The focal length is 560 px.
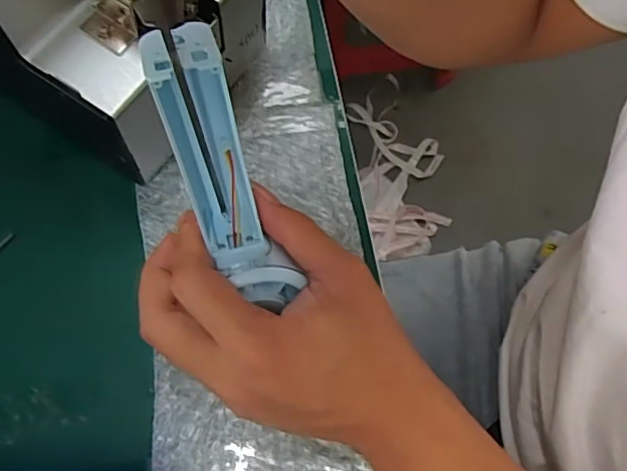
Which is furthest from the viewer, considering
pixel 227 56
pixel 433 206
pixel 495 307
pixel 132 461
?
pixel 433 206

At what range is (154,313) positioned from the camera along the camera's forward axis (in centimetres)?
25.0

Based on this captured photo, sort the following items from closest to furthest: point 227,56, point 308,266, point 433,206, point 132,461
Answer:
point 308,266
point 132,461
point 227,56
point 433,206

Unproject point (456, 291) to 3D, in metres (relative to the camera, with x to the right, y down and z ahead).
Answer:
(0.122, 0.047, 0.478)

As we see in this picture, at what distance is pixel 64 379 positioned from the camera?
299 millimetres

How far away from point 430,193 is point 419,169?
0.178 ft

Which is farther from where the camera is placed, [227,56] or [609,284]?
[227,56]

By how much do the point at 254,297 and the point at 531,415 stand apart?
22.6 cm

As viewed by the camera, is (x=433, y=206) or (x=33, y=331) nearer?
(x=33, y=331)

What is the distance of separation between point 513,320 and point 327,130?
20.0 centimetres

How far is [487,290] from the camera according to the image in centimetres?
47.1

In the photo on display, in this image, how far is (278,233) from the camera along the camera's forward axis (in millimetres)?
258

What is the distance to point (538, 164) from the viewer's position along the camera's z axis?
3.775 ft

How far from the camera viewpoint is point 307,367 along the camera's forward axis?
231 millimetres

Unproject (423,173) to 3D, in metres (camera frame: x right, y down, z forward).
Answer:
(0.224, -0.126, 1.148)

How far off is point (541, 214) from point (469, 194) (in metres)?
0.145

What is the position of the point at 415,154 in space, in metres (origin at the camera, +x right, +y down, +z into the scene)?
(0.210, -0.166, 1.158)

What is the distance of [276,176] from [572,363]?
0.653 ft

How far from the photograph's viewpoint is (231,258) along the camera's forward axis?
25.4 cm

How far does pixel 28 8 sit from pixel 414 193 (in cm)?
94.2

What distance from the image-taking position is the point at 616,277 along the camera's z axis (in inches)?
11.38

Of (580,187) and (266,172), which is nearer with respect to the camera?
(266,172)

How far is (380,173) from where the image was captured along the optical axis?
115.0 cm
